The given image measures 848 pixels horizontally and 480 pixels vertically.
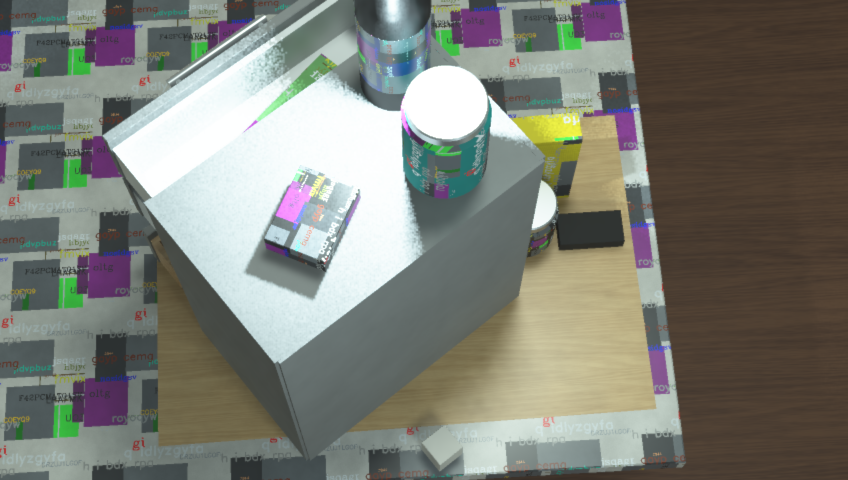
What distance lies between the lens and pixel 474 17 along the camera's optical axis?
204.5 centimetres

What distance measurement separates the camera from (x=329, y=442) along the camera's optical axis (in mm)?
1795

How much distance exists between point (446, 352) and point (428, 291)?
296 millimetres

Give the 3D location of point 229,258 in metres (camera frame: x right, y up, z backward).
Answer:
(-0.200, -0.019, -1.449)

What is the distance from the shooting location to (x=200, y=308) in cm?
168.8

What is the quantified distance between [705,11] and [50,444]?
1.749 m

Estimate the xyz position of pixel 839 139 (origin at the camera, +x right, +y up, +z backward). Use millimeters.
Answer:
(844, 204, -2858)

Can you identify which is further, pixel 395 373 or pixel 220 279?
pixel 395 373

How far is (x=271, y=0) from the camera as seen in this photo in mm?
2055

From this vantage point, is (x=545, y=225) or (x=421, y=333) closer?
(x=421, y=333)

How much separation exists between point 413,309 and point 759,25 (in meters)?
1.635

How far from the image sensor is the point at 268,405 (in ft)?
5.750

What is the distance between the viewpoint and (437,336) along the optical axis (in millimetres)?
1755

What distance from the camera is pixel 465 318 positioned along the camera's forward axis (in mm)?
1781

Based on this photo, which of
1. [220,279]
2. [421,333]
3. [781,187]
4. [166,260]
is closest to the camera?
[220,279]

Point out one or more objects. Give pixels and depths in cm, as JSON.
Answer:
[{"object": "box", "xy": [312, 218], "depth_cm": 143.5}]

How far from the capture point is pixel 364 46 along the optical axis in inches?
55.50

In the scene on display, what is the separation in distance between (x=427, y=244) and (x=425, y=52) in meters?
0.197
